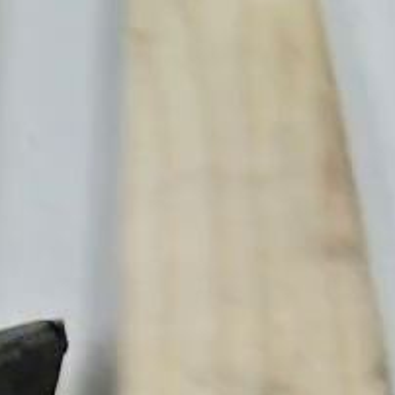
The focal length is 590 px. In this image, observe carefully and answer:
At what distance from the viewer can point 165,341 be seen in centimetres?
9.3

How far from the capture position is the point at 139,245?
104 mm

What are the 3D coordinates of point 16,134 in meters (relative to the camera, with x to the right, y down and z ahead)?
(-0.040, -0.014, 0.137)

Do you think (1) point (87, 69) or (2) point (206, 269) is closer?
(2) point (206, 269)

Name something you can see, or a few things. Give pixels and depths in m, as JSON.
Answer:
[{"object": "leg", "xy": [239, 218], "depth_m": 0.106}]

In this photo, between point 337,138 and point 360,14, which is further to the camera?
point 360,14

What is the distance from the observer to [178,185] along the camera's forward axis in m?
0.111

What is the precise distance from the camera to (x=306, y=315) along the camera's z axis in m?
0.095

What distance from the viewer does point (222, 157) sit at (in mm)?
114

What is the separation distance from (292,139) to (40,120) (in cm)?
5.9

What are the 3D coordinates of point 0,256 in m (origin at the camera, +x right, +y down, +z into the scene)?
(-0.040, 0.012, 0.120)

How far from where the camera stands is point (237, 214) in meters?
0.107

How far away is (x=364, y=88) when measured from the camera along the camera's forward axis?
0.148 metres

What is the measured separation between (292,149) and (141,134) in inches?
1.15

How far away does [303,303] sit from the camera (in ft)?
0.315

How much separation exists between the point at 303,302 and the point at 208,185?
0.029m
